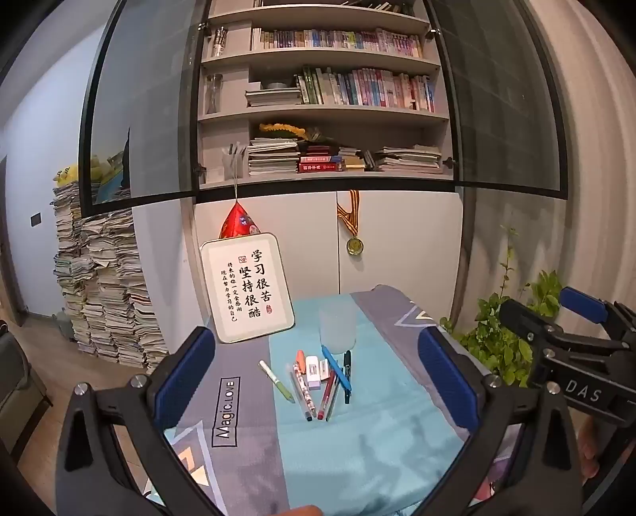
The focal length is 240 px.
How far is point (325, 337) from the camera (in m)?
0.48
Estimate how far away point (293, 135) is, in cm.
85.7
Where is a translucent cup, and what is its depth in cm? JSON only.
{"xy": [336, 314], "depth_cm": 45.7}
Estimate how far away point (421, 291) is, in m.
0.96
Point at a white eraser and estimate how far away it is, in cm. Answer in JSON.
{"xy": [312, 366], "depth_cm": 42.0}
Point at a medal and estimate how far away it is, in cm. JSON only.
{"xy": [354, 244], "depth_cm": 86.5}
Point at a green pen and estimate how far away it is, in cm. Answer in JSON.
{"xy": [281, 387], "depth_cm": 38.3}
